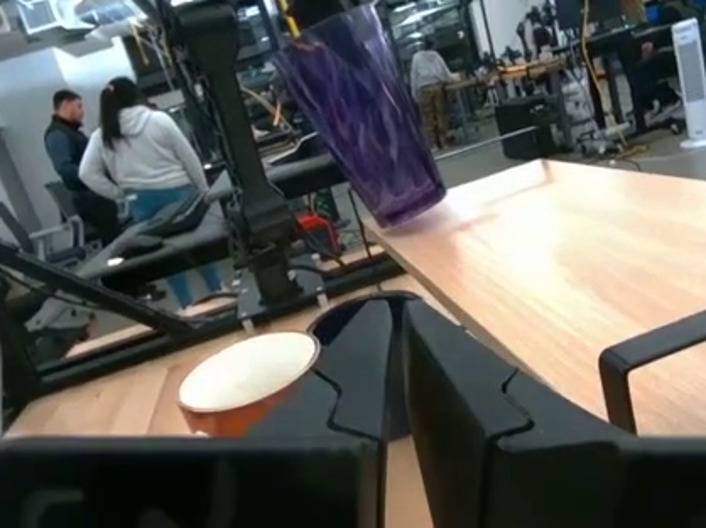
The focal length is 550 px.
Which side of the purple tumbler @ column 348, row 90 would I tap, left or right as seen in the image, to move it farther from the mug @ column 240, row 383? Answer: left
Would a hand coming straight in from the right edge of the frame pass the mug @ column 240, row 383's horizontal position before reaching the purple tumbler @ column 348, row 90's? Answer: no
